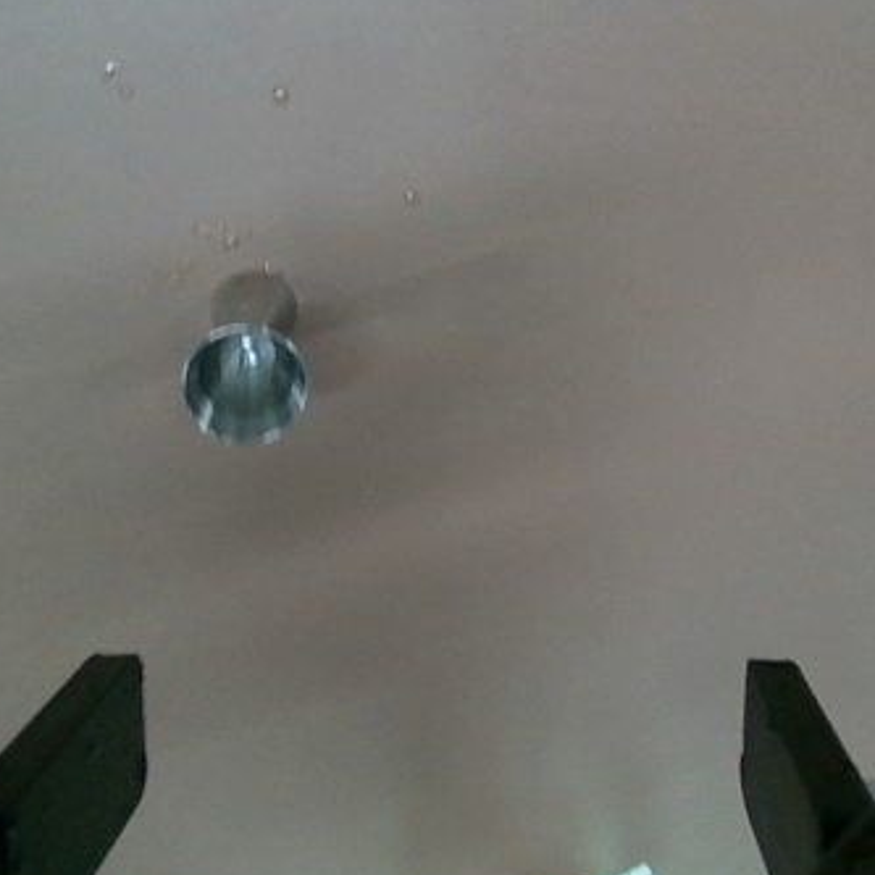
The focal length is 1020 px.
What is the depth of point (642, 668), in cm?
60.3
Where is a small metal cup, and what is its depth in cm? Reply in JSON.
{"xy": [245, 377], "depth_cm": 40.9}
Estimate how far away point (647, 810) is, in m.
0.63
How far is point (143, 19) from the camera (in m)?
0.46
